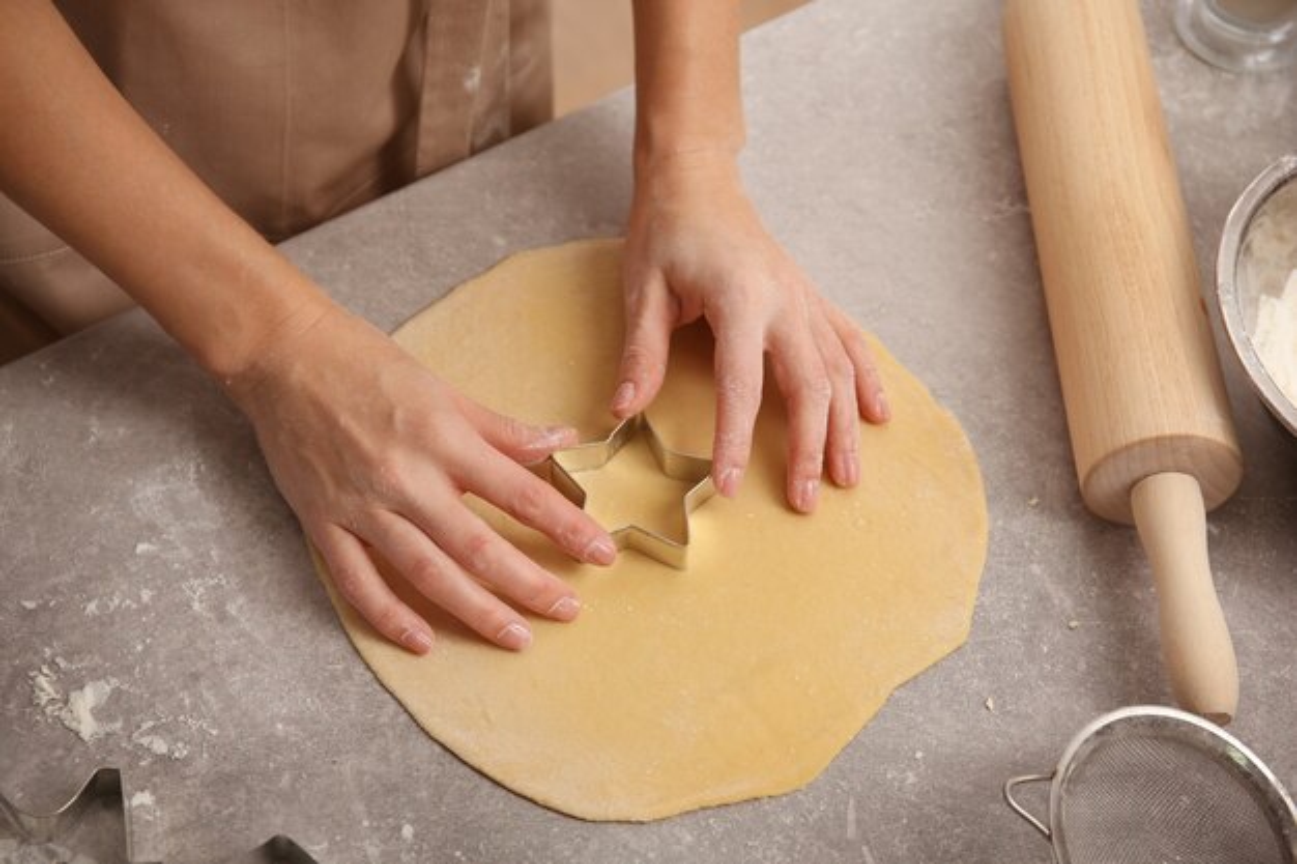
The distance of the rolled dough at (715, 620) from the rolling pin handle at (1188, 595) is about 7.7 inches.
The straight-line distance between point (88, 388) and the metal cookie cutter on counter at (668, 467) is 10.4 inches.
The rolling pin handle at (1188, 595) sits 33.8 inches from the camera.
